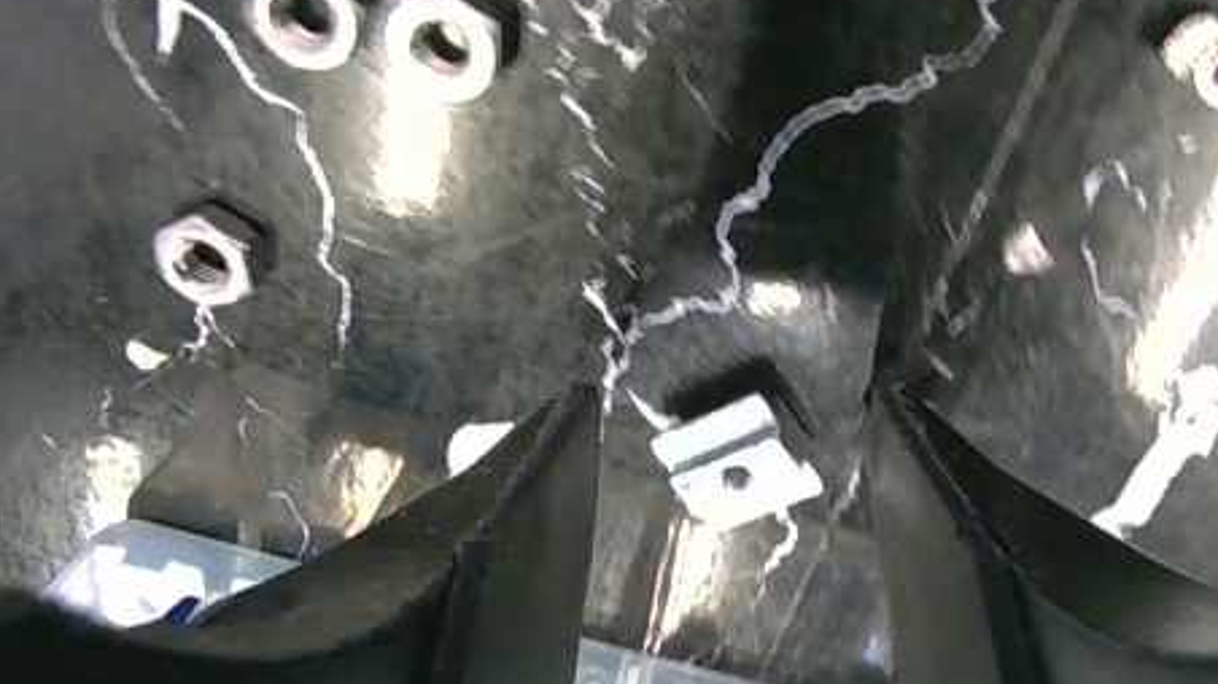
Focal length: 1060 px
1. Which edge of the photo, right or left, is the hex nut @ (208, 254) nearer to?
left
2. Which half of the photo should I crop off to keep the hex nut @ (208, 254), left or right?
right
